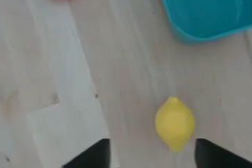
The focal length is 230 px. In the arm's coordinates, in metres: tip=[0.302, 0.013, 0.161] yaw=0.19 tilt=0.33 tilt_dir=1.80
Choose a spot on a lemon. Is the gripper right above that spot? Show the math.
Lemon: at (174, 123)
Where the gripper would land: (144, 124)
Error right in the picture ≈ 0.030 m
Error up in the picture ≈ 0.003 m
Picture right, in the arm's axes = (cos(yaw), sin(yaw)) = (cos(0.19), sin(0.19)) = (0.982, 0.189)
Picture up, in the arm's axes = (-sin(yaw), cos(yaw)) = (-0.189, 0.982)
Move = error right × picture right + error up × picture up = 0.030 × (0.982, 0.189) + 0.003 × (-0.189, 0.982) = (0.029, 0.009) m
New position = tip + move = (0.302, 0.013) + (0.029, 0.009) = (0.331, 0.022) m
Distance to move = √(0.029² + 0.009²) = 0.030 m
Lined up (within 0.02 m)? 0.030 ≥ 0.02, so no
